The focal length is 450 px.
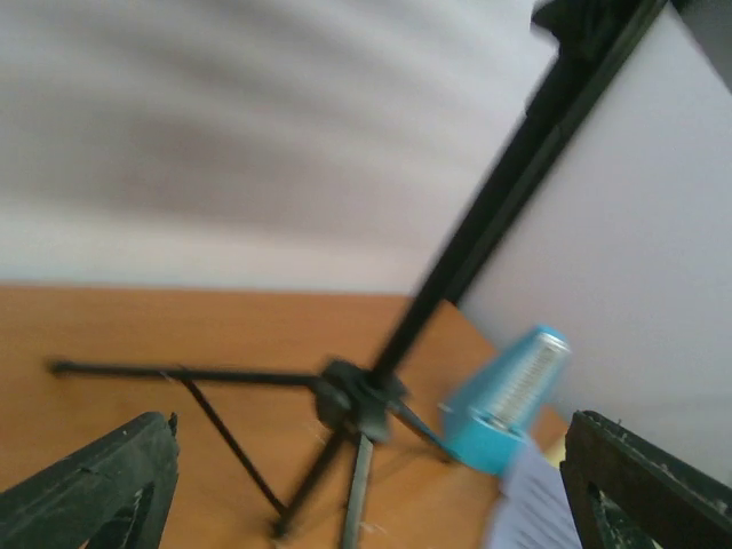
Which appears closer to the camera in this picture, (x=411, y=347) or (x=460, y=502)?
(x=411, y=347)

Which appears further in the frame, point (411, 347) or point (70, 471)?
point (411, 347)

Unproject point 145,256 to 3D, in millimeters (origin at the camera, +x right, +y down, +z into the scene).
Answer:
(-277, -24, 569)

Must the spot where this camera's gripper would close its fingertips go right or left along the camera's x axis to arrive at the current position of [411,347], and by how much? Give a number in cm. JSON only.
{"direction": "right", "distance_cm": 2.9}

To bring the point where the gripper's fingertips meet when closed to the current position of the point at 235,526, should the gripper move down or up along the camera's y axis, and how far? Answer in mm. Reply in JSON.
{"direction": "down", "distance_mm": 185}

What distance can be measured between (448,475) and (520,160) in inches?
17.85

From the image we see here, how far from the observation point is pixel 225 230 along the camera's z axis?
60.6 cm

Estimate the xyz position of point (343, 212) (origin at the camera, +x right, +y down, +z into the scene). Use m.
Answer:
(-0.029, -0.099, 0.697)

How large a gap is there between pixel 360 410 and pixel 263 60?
40.4cm

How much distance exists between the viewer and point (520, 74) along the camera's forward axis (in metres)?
0.711

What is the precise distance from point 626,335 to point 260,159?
661 millimetres

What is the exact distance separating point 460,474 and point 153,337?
411 millimetres

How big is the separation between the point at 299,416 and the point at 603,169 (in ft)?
2.247

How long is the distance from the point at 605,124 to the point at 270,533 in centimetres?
83.7

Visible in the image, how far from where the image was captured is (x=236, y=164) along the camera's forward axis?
1.820 feet

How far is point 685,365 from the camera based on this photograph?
2.270ft

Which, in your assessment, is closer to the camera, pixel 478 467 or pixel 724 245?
pixel 478 467

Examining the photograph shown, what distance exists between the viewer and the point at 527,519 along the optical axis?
54.5 centimetres

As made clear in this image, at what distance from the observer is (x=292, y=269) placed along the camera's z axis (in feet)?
2.349

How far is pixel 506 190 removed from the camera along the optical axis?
0.227 metres

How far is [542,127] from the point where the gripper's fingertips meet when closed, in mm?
177

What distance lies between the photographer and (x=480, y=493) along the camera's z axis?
0.552m

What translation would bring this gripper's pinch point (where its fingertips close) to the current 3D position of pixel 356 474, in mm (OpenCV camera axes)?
(-5, 85, 175)

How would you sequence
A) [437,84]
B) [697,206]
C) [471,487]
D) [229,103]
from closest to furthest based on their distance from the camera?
[229,103] < [471,487] < [437,84] < [697,206]

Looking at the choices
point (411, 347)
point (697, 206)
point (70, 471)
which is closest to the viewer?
point (70, 471)

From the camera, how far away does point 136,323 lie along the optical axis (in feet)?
1.726

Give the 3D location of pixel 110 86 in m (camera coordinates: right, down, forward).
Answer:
(-0.248, -0.187, 0.436)
